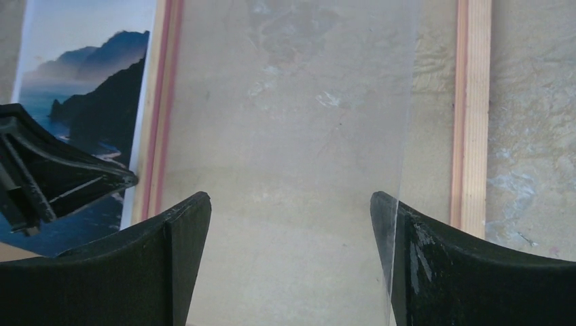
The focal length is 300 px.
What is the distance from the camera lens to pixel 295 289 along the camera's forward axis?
0.880ft

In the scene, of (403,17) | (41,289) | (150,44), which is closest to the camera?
(41,289)

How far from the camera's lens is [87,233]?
1.219 ft

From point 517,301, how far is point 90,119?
0.467 m

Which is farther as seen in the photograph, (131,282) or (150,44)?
(150,44)

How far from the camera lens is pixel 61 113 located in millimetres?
414

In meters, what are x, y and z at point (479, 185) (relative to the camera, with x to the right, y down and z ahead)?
(0.132, 0.012, 0.207)

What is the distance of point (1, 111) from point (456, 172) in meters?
0.370

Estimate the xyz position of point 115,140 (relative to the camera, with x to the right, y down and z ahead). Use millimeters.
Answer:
(-223, -34, 368)

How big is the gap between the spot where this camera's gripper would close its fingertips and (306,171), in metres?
0.126

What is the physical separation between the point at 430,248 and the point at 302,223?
190mm

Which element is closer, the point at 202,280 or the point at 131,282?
the point at 131,282

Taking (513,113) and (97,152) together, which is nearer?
(513,113)

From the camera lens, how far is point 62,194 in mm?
273

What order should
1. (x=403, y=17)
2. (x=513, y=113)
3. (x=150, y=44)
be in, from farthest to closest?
(x=150, y=44) > (x=403, y=17) > (x=513, y=113)

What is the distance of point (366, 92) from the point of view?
0.855ft

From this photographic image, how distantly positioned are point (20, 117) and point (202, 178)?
0.160 meters

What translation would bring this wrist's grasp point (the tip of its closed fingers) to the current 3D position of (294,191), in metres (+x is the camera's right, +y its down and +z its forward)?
(0.002, 0.007, 0.128)

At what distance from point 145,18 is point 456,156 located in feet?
1.275

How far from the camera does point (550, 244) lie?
0.665ft

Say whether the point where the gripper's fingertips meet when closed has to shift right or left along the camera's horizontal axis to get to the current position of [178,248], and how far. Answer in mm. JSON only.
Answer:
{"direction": "left", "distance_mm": 41}

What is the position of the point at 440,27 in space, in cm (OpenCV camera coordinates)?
(12.2, -11.6, 24.2)

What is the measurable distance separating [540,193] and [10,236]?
0.646 m

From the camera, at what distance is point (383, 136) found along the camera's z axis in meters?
0.252

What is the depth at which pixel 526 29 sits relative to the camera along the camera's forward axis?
0.220m

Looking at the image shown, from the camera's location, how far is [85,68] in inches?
15.93

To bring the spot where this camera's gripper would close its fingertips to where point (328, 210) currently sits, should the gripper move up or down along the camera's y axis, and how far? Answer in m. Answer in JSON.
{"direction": "down", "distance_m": 0.023}
